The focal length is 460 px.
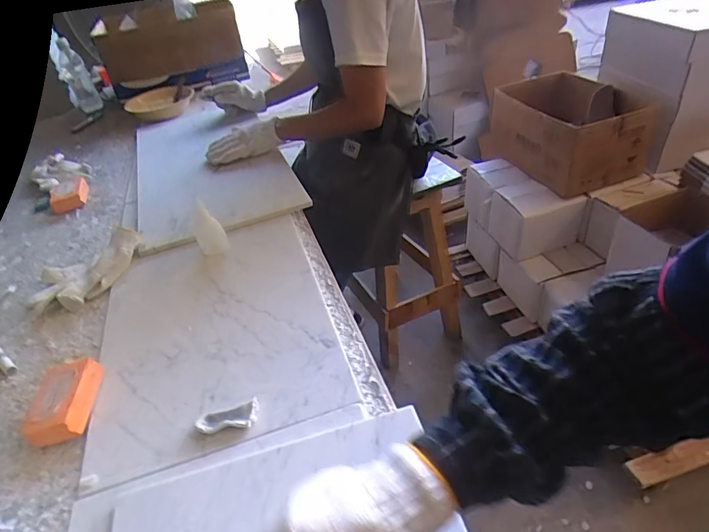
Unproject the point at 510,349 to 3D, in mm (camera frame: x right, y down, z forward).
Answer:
(120, 64, 354)

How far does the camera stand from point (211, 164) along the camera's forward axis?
0.940 meters

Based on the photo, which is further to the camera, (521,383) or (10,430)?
(10,430)

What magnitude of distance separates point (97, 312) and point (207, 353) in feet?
0.708

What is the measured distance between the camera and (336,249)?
3.789ft

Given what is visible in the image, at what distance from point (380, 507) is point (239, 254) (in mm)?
523

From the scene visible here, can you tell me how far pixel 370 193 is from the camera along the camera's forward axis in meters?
1.063

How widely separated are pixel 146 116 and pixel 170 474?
3.248 ft

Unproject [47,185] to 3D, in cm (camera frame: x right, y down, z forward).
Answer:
(-64.2, -16.9, 96.6)

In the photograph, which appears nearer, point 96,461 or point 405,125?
point 96,461

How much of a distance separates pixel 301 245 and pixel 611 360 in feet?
1.696

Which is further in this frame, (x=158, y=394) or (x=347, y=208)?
(x=347, y=208)

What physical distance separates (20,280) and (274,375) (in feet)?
1.674

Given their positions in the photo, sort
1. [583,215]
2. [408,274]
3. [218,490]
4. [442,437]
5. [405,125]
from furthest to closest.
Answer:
[408,274], [583,215], [405,125], [218,490], [442,437]

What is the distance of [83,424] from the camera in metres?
0.515

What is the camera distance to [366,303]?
147.2cm

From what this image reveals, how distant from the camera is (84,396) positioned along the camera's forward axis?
533 mm

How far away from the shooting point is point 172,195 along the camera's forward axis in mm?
879

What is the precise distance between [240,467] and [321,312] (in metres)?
0.226

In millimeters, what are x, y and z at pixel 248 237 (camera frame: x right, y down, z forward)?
(-172, -46, 752)

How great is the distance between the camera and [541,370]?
316 mm

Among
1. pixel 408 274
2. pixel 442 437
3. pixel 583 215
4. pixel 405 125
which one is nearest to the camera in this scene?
pixel 442 437

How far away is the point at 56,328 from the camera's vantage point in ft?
2.170
